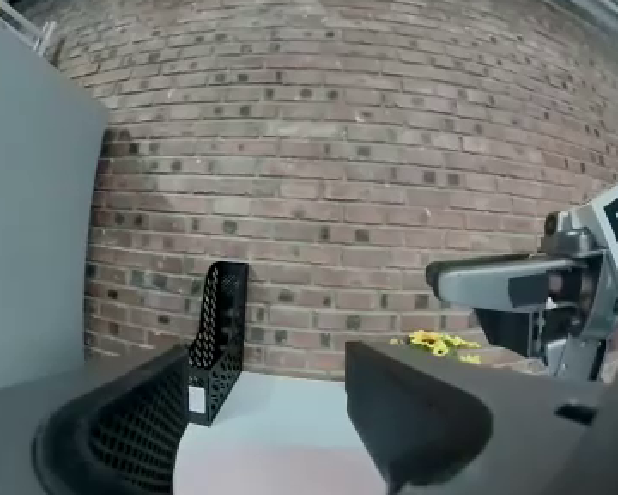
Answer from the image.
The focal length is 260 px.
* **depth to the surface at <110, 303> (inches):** 26.1
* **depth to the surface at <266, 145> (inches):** 26.9
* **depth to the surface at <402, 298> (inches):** 28.0
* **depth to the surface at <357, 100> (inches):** 27.4
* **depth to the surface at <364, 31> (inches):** 27.3
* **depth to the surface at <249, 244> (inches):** 27.0
